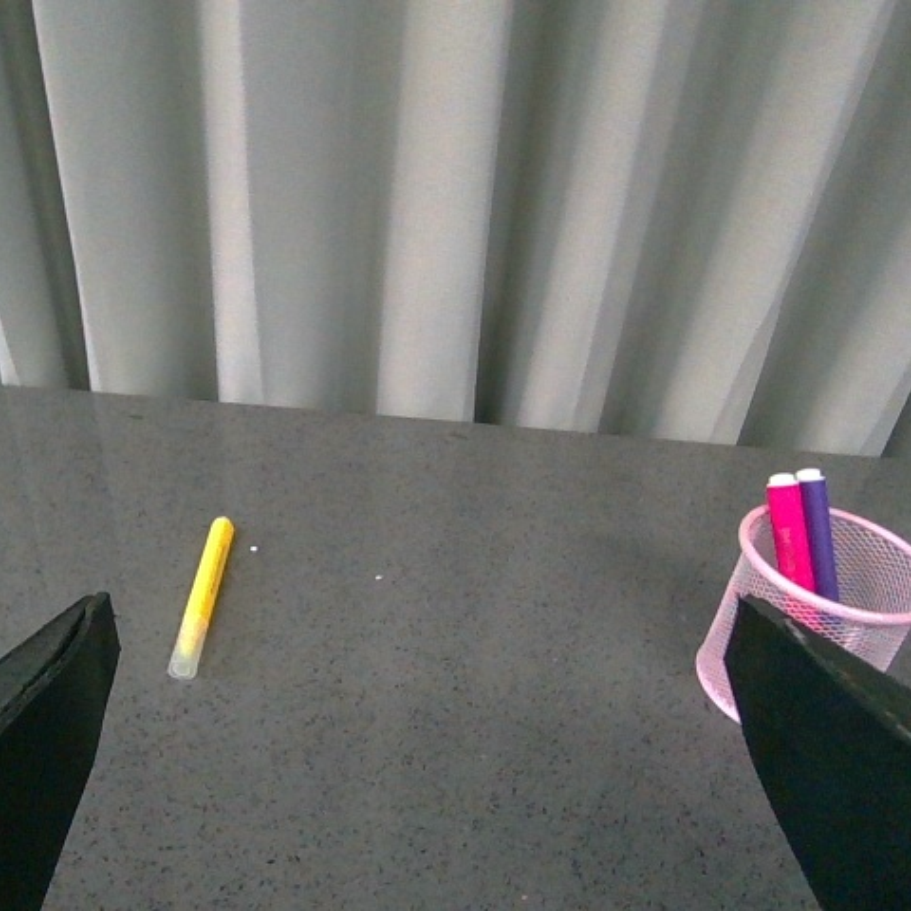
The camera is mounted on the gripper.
> sideways move needed to align with the pink pen at [786, 507]? No need to be exact.
The side offset from the fingertips to the pink pen at [786, 507] works out to 0.21m to the right.
> Please give the horizontal and the vertical move that line up the jaws with the yellow marker at [183, 665]. No need to be exact.
To aim the arm at the yellow marker at [183, 665], jog it 0.10m to the left and 0.23m down.
> How far should I advance the hand so its fingertips are level with the yellow marker at [183, 665]? No need to be exact.
Counting only the direction the gripper points, the yellow marker at [183, 665] is ahead of the jaw tips by 0.23m.
> How far is it, along the gripper's heading, from the fingertips to the pink pen at [786, 507]? No need to be exact.
Moving straight along its axis, the tool tip reaches the level of the pink pen at [786, 507] after 0.24m.
